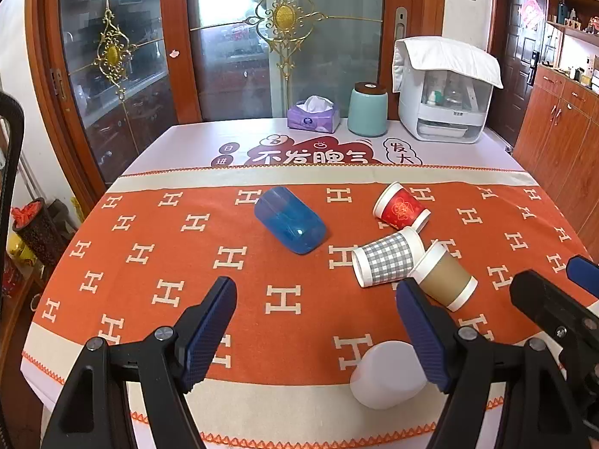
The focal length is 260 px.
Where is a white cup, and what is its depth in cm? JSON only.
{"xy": [387, 378], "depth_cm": 18.3}
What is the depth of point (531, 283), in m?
0.088
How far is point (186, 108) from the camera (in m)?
0.791
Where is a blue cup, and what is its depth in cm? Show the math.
Location: (287, 217)
Opposite edges: (263, 193), (316, 246)
Span in pixels = sqrt((316 - 263)^2 + (246 - 193)^2) = 75 px
True span: about 11.8 cm
Depth = focal length * true span / span in pixels = 260 * 11.8 / 75 = 40.9 cm
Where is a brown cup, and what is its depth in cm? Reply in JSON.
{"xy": [440, 275], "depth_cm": 30.2}
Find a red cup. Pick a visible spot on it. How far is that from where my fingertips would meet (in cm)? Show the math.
Where the fingertips would meet: at (318, 276), depth: about 13.1 cm
Red cup: at (397, 207), depth: about 40.7 cm
Ahead = object depth - fingertip depth = 40.7 - 13.1 = 27.6 cm
Right of the fingertips: about 12.5 cm
Down from the fingertips: about -3.5 cm
Total distance = sqrt(ahead^2 + right^2 + down^2) = sqrt(27.6^2 + 12.5^2 + (-3.5)^2) = 30.5 cm
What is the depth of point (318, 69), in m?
0.771
